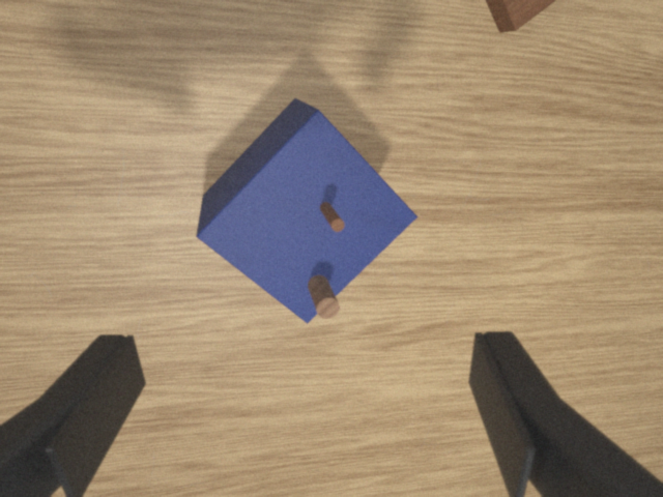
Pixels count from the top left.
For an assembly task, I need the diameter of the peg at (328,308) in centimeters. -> 1 centimeter
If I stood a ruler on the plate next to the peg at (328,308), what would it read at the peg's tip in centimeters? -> 2 centimeters
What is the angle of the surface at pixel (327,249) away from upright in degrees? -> 90 deg
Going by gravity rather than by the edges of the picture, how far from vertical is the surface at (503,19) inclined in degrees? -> 0 deg
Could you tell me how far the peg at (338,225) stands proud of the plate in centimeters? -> 2 centimeters
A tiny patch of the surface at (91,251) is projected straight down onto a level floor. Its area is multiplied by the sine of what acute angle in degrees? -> 90 deg
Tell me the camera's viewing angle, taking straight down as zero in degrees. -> 25 deg
